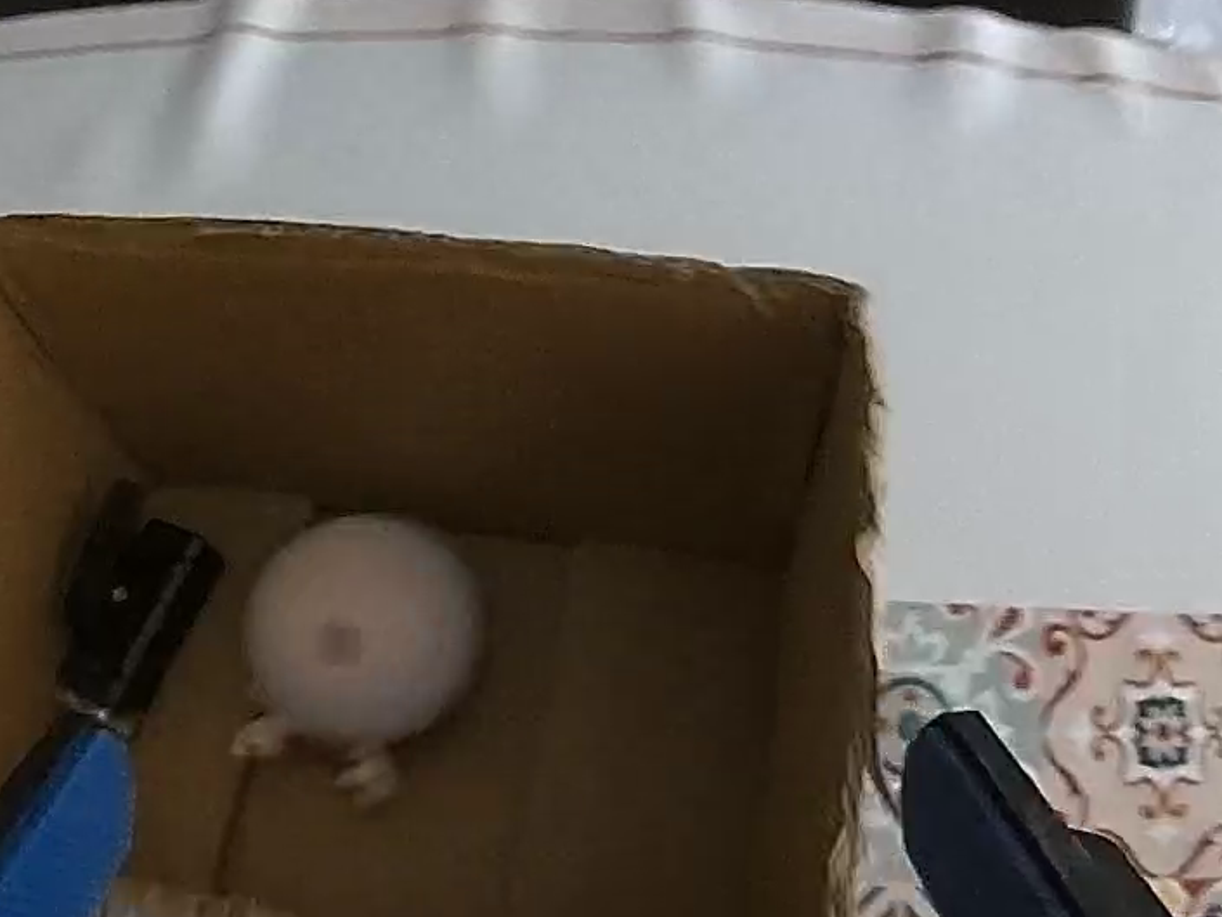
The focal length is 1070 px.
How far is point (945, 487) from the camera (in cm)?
35.0
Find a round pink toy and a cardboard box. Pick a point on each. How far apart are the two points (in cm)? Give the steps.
Round pink toy: at (363, 628), depth ≈ 30.3 cm
Cardboard box: at (325, 351), depth ≈ 27.0 cm
Difference in the image plane ≈ 7.7 cm
Depth difference = 30.3 - 27.0 = 3.3 cm
Distance = sqrt(difference in the image plane^2 + depth difference^2) = sqrt(7.7^2 + 3.3^2) = 8.4 cm
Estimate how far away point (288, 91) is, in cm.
48.1
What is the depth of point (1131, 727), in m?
0.30
